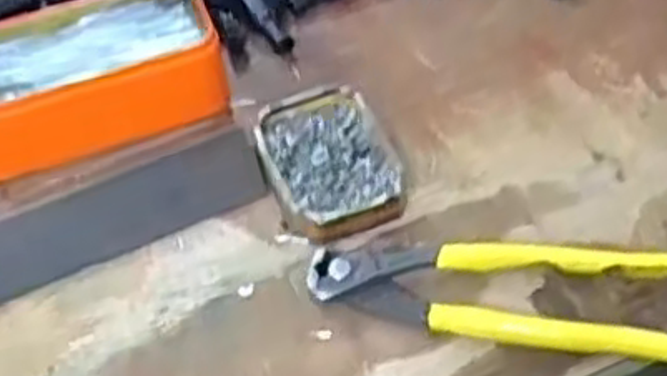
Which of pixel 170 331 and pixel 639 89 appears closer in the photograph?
pixel 170 331

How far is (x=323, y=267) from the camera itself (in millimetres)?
475

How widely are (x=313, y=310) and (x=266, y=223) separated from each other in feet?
0.196

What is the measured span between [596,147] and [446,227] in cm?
8.8

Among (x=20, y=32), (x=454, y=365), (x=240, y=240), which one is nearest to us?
(x=454, y=365)

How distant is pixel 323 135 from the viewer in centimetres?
53.1

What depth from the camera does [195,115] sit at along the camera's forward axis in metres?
0.560

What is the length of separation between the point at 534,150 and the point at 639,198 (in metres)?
0.058

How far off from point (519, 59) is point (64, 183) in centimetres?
25.8

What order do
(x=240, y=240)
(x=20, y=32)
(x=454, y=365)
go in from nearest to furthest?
(x=454, y=365)
(x=240, y=240)
(x=20, y=32)

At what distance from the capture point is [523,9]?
1.960 feet

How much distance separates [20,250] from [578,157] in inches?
11.42

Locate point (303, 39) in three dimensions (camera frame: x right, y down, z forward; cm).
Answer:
(-1.8, -8.9, 60.6)

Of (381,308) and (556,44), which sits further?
(556,44)

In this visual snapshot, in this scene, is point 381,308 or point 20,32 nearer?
point 381,308

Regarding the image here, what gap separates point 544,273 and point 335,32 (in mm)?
213

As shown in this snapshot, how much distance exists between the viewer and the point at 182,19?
56.7cm

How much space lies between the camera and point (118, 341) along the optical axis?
47.3cm

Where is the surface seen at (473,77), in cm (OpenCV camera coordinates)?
(7.8, -6.1, 56.6)

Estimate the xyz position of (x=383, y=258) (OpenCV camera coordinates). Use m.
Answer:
(0.023, 0.033, 0.479)

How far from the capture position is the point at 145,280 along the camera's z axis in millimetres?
494

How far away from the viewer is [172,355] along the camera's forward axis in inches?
18.37

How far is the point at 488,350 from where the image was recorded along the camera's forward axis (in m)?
0.448
